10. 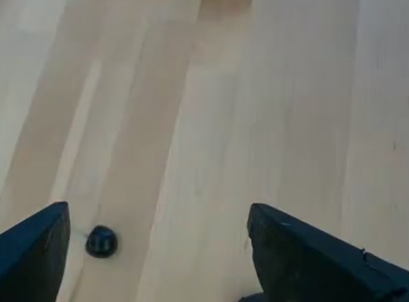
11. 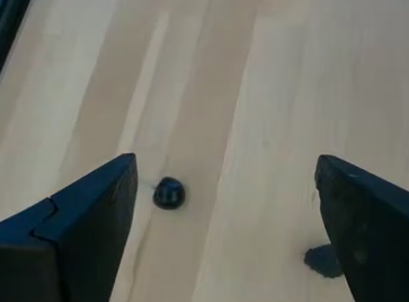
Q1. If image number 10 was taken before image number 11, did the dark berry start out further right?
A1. no

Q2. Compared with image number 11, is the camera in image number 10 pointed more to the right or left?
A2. right

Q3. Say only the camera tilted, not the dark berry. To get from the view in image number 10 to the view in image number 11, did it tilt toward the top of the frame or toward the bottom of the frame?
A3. toward the bottom of the frame

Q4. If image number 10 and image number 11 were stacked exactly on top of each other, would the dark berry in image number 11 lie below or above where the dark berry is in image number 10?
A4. above

